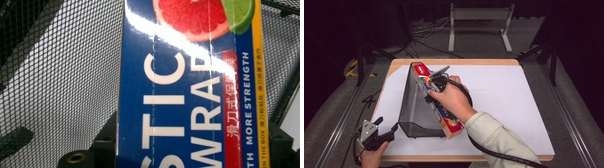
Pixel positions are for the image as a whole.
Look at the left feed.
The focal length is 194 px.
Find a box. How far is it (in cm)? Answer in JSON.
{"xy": [189, 110], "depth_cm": 5.7}
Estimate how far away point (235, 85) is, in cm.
5.8
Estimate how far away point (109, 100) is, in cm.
26.2
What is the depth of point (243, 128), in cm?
5.7
